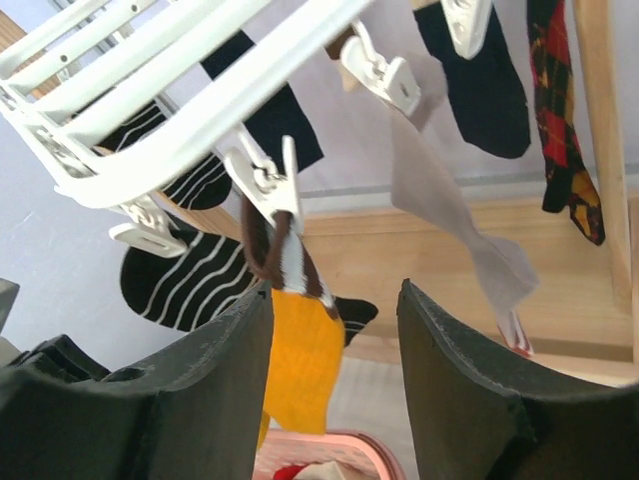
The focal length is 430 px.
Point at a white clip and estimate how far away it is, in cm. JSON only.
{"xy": [387, 79], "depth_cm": 19.0}
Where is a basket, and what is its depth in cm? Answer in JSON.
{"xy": [349, 447], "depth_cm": 37.6}
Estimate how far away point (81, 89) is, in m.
0.279
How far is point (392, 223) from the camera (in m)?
0.729
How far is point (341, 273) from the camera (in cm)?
72.9
